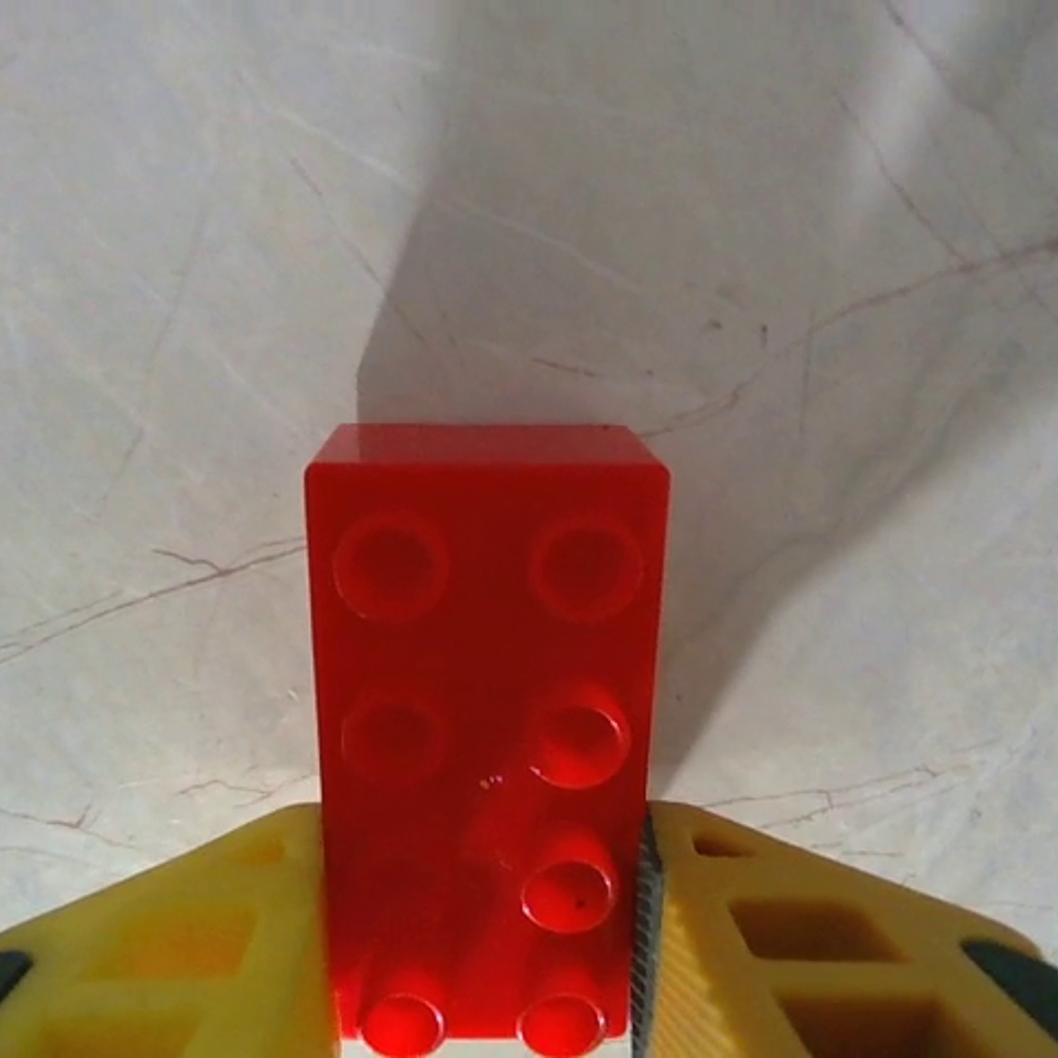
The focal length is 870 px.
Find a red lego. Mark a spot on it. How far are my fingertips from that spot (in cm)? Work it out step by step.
Where the fingertips would meet: at (490, 858), depth ≈ 9.3 cm
Red lego: at (490, 556), depth ≈ 7.5 cm
Forward = object depth - fingertip depth = 7.5 - 9.3 = -1.8 cm
Right of the fingertips ≈ 0.0 cm
Down from the fingertips ≈ -3.3 cm
Total distance = √(forward² + right² + down²) = √((-1.8)² + 0.0² + (-3.3)²) = 3.8 cm
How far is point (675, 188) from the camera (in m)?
0.087
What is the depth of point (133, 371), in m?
0.091
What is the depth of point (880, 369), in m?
0.093
